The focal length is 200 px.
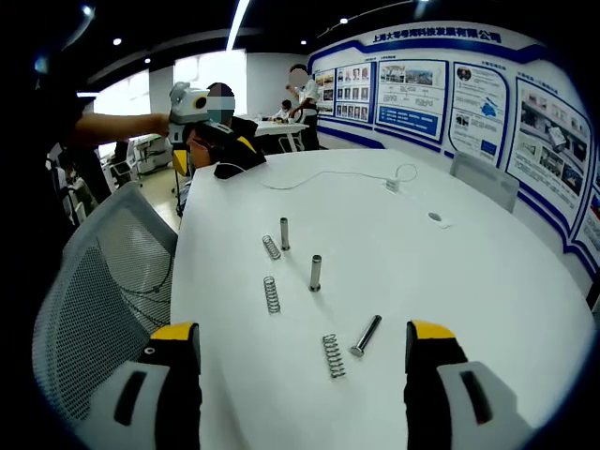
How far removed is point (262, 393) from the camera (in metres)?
0.150

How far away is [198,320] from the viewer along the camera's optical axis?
0.711 ft

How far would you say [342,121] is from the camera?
3.282 m

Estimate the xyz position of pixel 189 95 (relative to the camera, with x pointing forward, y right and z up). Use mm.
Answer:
(244, -201, 243)

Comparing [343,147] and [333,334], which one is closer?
[333,334]

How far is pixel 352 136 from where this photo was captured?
3192 millimetres

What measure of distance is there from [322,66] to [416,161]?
12.718 ft

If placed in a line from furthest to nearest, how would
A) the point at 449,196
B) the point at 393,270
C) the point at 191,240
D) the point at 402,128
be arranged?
the point at 402,128, the point at 449,196, the point at 191,240, the point at 393,270

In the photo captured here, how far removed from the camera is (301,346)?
0.199 meters

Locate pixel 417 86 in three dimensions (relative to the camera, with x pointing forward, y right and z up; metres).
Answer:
(1.622, 1.398, 1.787)

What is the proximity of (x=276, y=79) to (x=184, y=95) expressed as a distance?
4.802 m

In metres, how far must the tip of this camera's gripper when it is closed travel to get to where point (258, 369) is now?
0.112

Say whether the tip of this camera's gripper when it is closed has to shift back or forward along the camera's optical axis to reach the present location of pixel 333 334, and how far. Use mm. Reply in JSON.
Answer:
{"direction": "forward", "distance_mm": 83}

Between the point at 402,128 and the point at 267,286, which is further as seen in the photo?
the point at 402,128

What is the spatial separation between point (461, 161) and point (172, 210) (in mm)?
2802

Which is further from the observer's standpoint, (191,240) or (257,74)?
(257,74)

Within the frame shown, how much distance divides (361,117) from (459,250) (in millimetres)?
3215

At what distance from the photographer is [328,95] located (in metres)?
3.374

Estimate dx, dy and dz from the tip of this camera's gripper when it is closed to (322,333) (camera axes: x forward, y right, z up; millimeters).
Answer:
(88, 19, -58)

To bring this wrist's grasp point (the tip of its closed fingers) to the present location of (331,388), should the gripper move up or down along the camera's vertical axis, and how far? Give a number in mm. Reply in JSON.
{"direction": "down", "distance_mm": 100}

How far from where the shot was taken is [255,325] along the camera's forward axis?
8.65 inches

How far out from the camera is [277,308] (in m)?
0.241

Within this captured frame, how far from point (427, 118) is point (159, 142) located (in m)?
5.001

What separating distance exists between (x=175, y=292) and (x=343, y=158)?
81.4cm

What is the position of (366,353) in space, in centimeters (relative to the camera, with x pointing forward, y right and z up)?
(18.8, 7.2, -13.9)

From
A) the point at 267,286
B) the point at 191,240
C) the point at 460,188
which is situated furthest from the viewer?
the point at 460,188

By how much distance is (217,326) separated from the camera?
213 mm
